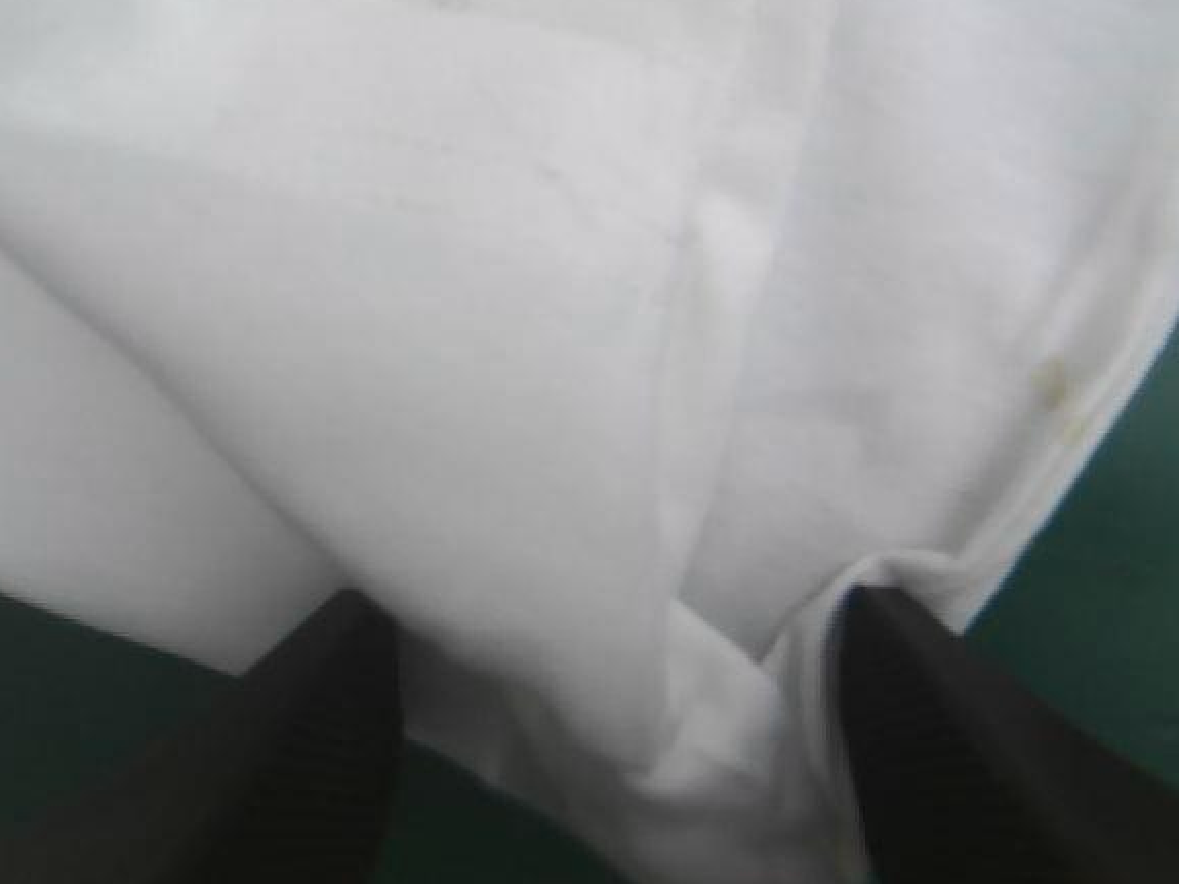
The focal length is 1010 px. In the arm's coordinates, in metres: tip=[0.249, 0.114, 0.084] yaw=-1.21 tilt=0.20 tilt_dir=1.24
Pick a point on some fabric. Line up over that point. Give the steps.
Fabric: at (538, 189)
Spot straight below the gripper: (613, 663)
Error right in the picture: about -0.010 m
Error up in the picture: about 0.056 m
Picture right, in the arm's axes = (cos(yaw), sin(yaw)) = (cos(-1.21), sin(-1.21)) = (0.353, -0.936)
Picture up, in the arm's axes = (-sin(yaw), cos(yaw)) = (0.936, 0.353)
Move = error right * picture right + error up * picture up = -0.010 * (0.353, -0.936) + 0.056 * (0.936, 0.353) = (0.049, 0.029) m
Target = tip + move = (0.249, 0.114) + (0.049, 0.029) = (0.298, 0.143) m
Distance to move = sqrt(0.049^2 + 0.029^2) = 0.057 m
Lined up before moving (within 0.02 m)? 0.057 >= 0.02, so no
